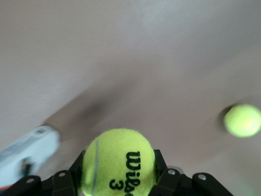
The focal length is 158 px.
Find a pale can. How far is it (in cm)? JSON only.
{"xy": [25, 157], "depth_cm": 28.6}
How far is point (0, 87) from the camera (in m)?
0.357
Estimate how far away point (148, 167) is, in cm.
11.9
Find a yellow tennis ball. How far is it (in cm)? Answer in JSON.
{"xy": [118, 163], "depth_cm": 11.4}
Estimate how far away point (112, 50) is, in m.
0.327
